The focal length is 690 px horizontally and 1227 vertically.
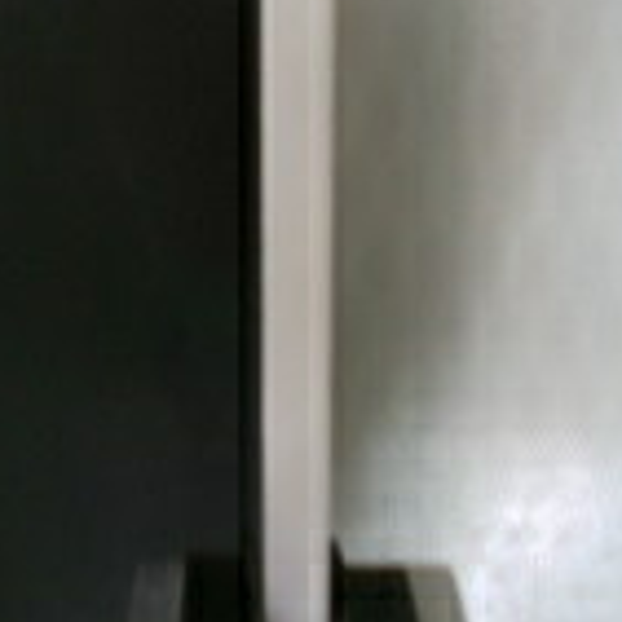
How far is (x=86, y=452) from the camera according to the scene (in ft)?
0.350

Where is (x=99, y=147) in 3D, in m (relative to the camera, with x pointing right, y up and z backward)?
(-0.031, 0.013, -0.099)

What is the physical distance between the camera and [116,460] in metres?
0.107

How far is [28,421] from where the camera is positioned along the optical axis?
0.106m

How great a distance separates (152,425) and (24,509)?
2.2 cm

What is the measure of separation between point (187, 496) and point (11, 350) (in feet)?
0.098

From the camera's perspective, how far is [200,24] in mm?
96

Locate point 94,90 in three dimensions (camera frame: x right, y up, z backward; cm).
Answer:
(-3.1, 1.8, -9.7)

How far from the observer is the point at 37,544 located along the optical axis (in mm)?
109

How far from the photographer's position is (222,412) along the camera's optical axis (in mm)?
106

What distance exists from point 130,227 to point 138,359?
0.038 ft

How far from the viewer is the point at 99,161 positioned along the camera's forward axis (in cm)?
9.9

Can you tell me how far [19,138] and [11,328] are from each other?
0.017 metres

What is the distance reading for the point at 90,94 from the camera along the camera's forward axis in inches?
3.83

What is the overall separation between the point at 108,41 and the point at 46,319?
0.085ft

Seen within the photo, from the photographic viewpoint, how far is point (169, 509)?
10.9 centimetres

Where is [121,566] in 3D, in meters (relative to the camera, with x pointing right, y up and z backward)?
(-0.030, -0.023, -0.110)

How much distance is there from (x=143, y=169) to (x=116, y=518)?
32 mm
